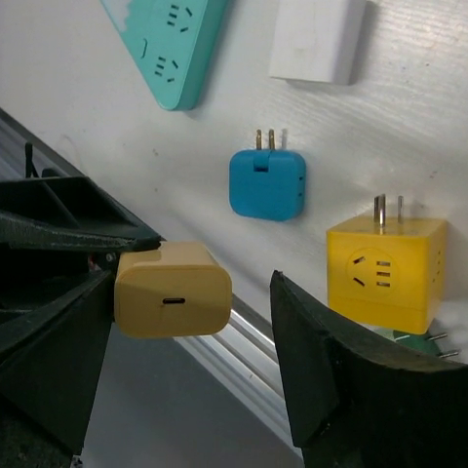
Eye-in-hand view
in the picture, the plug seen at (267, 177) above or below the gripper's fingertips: Above.
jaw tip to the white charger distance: 19.5 centimeters.
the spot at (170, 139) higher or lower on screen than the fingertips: Higher.
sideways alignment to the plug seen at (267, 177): 5.5 centimeters to the right.
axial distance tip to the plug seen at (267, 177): 15.3 centimeters.
